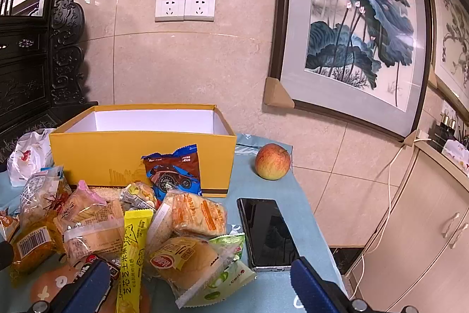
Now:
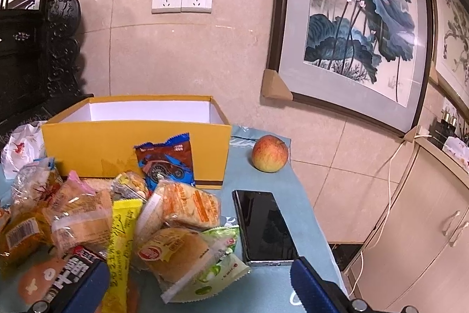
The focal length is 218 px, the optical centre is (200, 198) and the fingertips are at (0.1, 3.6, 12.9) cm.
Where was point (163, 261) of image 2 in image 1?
[176, 269]
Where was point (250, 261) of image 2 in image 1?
[255, 267]
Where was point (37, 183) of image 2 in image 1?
[47, 192]
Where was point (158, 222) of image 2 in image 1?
[168, 231]
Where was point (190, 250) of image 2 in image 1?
[200, 258]
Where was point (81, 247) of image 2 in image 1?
[94, 255]
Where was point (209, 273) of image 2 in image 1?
[218, 280]
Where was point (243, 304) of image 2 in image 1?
[248, 308]
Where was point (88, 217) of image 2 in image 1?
[101, 227]
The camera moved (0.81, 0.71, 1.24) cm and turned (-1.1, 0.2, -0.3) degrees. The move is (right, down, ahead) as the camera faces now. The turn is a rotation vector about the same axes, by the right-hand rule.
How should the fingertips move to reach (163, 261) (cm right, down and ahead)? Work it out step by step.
In image 1: (176, 269)
Lens distortion: small
Corrected for the turn = (176, 269) rotated by (1.1, -0.2, 0.3) degrees = (175, 264)
Parallax in x = 175 - 163 = 12 px
Pixels from centre = 175 - 200 = -25 px
Depth = (focal length × move right - pixels from centre × move ahead) / parallax = (218 × 0.81 - (-25) × 1.24) / 12 = (176.58 - (-31)) / 12 = 207.58 / 12 = 17.3 cm
Right of the camera ≈ -3.1 cm
Down from the camera ≈ 5.2 cm
From the fingertips = (right, down, depth) - fingertips = (-3.1, 5.2, 17.3) - (0.1, 3.6, 12.9) = (-3.2, 1.6, 4.4) cm
Between the fingers? no
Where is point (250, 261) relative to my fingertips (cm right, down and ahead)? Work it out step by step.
In image 1: (255, 267)
Lens distortion: small
Corrected for the turn = (255, 267) rotated by (1.1, -0.2, 0.3) degrees = (254, 263)
Parallax in x = 254 - 250 = 4 px, too small to triangulate
Depth by eye ≈ 25.3 cm
Right of the camera ≈ 6.0 cm
Down from the camera ≈ 7.7 cm
From the fingertips = (right, down, depth) - fingertips = (6.0, 7.7, 25.3) - (0.1, 3.6, 12.9) = (5.9, 4.1, 12.4) cm
Between the fingers? no
